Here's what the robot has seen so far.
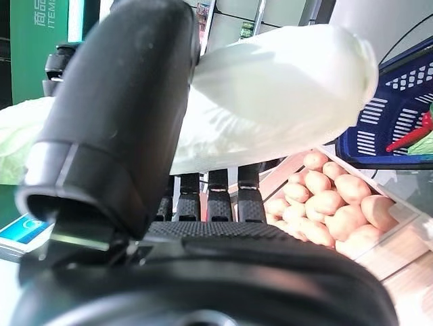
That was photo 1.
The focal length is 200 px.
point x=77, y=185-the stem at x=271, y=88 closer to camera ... point x=77, y=185
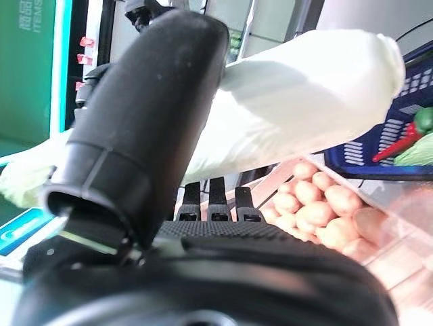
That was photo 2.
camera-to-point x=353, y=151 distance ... 69.7 centimetres
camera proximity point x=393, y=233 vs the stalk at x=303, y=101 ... the stalk at x=303, y=101
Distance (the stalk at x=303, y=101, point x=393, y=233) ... 36.0 centimetres
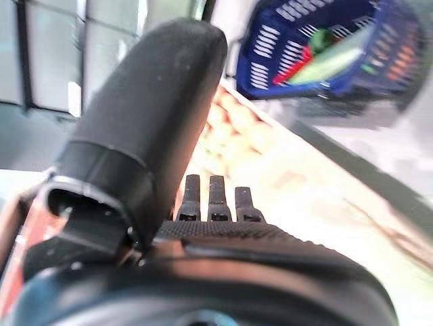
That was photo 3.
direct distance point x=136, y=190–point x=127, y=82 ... 3.4 centimetres
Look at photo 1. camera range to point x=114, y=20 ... 6.5 centimetres
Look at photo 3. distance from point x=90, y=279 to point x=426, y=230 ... 74.6 centimetres
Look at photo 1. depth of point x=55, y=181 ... 4.8 centimetres
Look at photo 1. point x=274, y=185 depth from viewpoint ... 72.9 centimetres
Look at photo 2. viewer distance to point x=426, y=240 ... 28.2 centimetres
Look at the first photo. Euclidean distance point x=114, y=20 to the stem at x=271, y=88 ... 7.1 centimetres
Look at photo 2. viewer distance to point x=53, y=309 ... 4.2 centimetres
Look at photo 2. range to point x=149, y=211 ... 5.7 centimetres
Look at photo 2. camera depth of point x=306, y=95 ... 10.4 centimetres
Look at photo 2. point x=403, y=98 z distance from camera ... 60.6 centimetres
